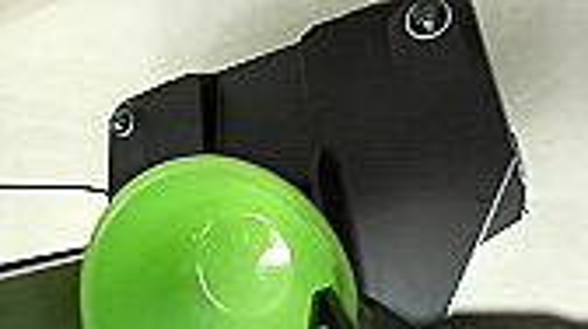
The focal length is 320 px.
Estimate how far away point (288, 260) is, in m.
0.168
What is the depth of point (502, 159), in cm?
35.0
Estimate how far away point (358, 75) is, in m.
0.427
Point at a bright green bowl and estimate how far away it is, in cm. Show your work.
Location: (215, 253)
Edges: (92, 241), (334, 241)
Size in pixels = 334 - 92 = 242 px
Real size ≈ 12.0 cm
Distance from the camera = focal length * real size / size in pixels = 320 * 12.0 / 242 = 15.9 cm
